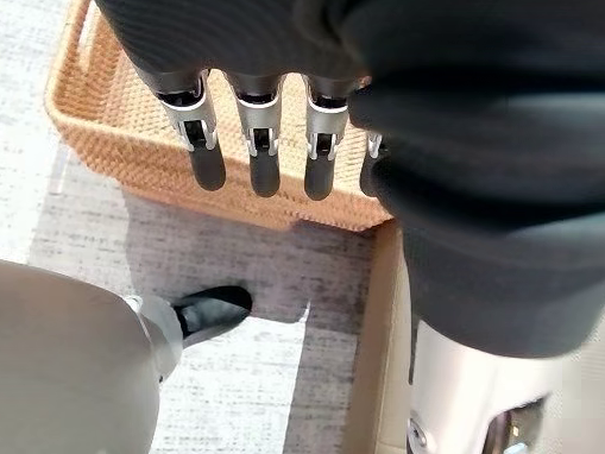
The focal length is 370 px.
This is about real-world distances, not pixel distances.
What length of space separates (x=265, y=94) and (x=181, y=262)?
1.587ft

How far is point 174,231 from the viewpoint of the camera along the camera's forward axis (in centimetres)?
58.5

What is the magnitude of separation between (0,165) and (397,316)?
23.77 inches

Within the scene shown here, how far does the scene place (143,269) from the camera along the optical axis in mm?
558

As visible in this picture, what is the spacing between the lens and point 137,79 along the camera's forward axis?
1.662 ft

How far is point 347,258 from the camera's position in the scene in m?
0.646

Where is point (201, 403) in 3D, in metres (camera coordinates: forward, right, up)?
(0.534, -0.153, -0.268)

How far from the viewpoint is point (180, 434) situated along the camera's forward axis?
20.40 inches

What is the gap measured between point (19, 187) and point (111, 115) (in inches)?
8.15

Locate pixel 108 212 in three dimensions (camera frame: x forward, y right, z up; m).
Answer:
(0.568, -0.299, 0.022)

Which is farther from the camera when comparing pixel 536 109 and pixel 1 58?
pixel 1 58

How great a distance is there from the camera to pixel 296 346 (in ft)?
1.923

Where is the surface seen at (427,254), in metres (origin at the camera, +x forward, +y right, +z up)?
(0.066, 0.022, -0.005)

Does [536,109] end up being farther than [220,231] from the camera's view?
No

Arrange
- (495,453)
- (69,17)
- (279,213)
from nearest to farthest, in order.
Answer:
(495,453), (69,17), (279,213)

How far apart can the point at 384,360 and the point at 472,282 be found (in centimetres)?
37.9

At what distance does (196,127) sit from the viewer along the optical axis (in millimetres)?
141

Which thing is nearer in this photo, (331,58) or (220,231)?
(331,58)

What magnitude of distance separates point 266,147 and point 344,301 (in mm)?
490

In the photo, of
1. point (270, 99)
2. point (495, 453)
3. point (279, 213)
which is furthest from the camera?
point (279, 213)

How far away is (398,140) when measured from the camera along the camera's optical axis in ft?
0.217

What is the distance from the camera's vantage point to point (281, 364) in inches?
22.59

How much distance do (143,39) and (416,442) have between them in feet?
0.356
